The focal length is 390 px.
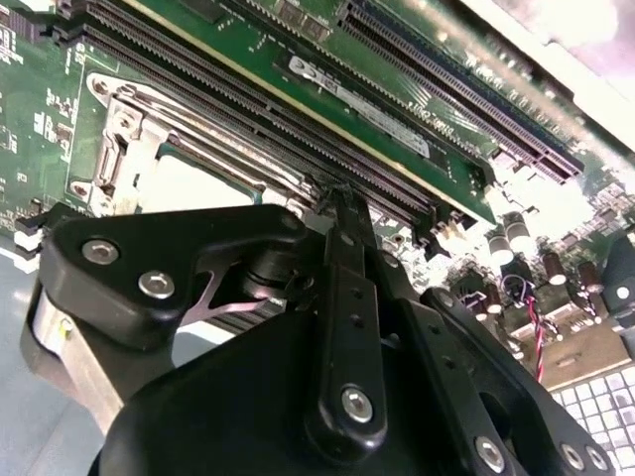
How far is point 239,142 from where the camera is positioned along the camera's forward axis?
0.143 metres

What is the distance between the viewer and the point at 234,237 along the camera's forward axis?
0.322 ft

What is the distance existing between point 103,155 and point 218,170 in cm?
4.5

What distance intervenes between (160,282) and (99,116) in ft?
0.338

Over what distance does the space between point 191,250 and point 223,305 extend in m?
0.029

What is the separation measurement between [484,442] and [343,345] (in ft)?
0.094

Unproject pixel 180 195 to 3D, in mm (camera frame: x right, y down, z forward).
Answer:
(-55, -16, 158)

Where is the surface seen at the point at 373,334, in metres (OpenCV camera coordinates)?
(0.012, 0.021, 0.082)

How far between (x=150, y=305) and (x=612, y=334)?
17.1 cm

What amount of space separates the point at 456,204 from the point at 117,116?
0.118m

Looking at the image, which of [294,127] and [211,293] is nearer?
[211,293]

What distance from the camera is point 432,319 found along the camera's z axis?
9.7cm

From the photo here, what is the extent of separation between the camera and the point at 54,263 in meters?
0.071

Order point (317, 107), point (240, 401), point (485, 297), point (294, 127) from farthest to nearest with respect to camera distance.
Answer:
1. point (485, 297)
2. point (294, 127)
3. point (317, 107)
4. point (240, 401)

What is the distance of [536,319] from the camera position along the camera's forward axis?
6.03 inches

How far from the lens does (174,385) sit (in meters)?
0.062

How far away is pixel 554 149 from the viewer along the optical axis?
4.71 inches

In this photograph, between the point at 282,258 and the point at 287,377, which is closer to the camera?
the point at 287,377

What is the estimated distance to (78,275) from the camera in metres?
0.069

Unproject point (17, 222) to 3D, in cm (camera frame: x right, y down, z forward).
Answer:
(-13.0, -0.5, 17.0)

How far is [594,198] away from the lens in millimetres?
142

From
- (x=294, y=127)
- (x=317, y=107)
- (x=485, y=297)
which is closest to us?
(x=317, y=107)
